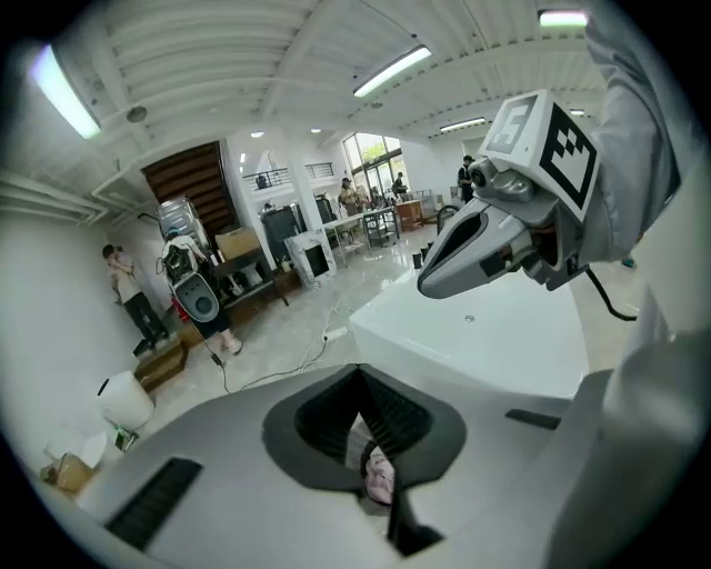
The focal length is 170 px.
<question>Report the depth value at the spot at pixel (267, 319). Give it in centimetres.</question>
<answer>Around 198.7 cm</answer>
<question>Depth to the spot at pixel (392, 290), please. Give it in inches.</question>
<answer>Around 29.5 in</answer>
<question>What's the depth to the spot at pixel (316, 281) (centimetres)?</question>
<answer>Around 243.9 cm</answer>
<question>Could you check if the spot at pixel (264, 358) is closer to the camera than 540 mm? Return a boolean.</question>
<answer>False</answer>
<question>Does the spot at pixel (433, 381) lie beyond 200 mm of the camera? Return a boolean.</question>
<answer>True</answer>
